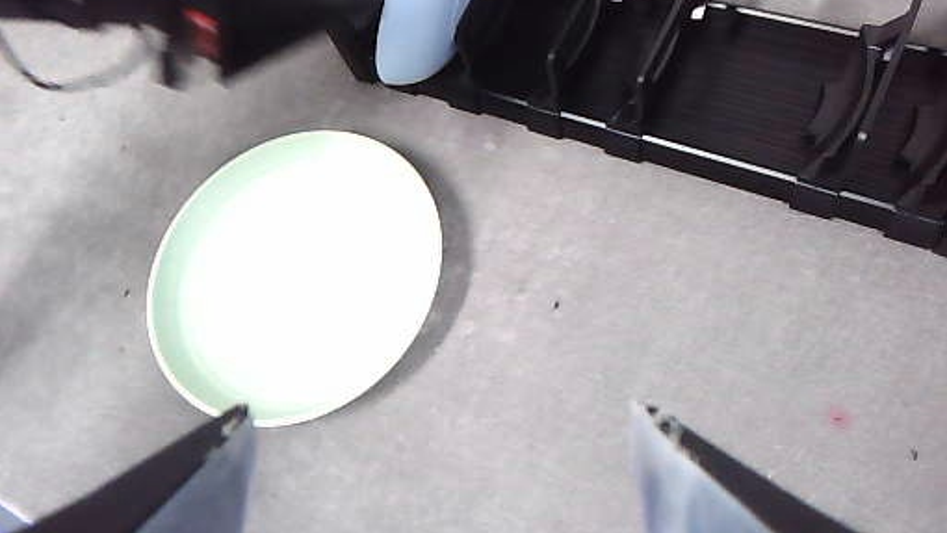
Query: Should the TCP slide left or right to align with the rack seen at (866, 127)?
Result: right
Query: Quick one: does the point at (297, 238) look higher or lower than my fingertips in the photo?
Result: higher
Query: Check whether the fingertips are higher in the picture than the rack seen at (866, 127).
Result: no
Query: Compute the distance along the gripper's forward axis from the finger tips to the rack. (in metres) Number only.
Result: 0.299
